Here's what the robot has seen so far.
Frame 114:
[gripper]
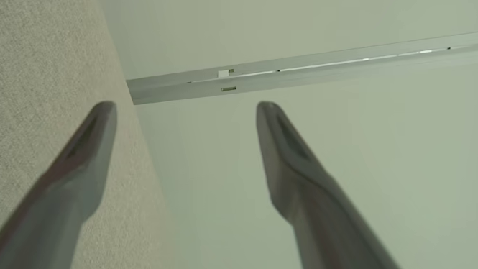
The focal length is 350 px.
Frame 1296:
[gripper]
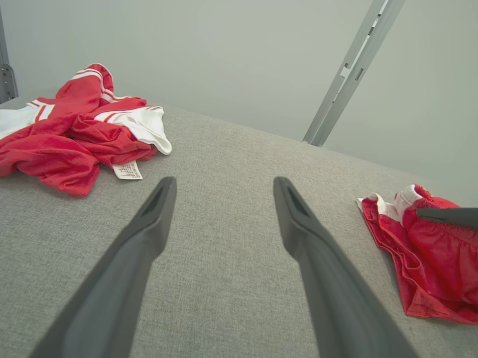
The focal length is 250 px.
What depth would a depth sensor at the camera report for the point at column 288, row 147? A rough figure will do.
About 44 cm

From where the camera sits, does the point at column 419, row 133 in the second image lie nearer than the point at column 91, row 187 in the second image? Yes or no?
No

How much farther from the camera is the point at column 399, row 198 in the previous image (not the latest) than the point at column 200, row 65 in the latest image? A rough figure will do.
38 cm

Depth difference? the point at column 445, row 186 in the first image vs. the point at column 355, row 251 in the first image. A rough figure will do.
About 97 cm

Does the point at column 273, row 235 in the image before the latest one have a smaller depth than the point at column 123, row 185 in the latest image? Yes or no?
No

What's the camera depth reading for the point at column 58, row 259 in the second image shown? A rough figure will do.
About 17 cm

